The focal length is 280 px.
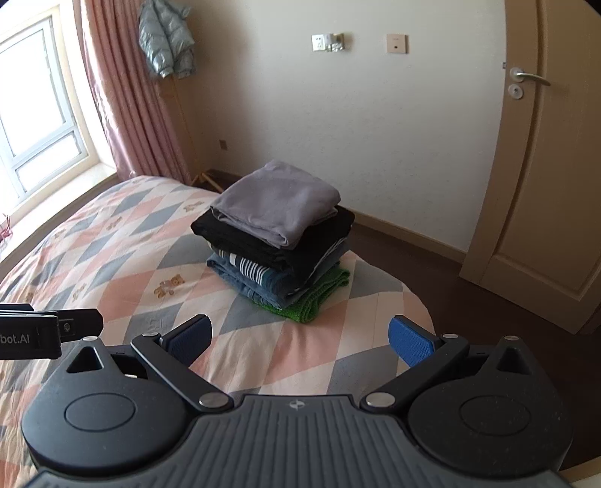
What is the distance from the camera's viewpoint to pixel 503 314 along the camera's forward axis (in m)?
1.07

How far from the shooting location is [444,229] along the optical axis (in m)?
1.33

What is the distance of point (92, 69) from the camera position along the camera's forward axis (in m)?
1.17

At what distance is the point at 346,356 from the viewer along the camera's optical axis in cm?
46.0

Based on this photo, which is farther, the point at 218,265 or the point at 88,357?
the point at 218,265

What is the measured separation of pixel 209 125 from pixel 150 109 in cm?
51.6

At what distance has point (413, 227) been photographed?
1463 mm

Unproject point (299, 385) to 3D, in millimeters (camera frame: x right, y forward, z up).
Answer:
(3, 436, -218)

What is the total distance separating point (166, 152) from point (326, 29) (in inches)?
55.62

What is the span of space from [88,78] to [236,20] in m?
1.07

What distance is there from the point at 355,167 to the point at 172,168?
1375 millimetres

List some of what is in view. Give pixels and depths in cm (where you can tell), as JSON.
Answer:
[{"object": "curtain", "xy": [124, 94], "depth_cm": 137.8}, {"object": "puffy jacket", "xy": [165, 38], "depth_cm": 118.3}, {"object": "door", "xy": [545, 169]}]

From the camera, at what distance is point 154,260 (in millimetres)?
683

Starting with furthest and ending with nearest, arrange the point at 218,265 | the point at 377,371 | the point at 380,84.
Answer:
the point at 380,84 > the point at 218,265 > the point at 377,371

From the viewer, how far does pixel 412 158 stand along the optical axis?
123.9cm

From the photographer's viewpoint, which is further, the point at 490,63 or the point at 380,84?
the point at 380,84

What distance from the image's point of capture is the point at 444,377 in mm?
68

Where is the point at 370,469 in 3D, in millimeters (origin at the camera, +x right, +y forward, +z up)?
(13, 37, -37)
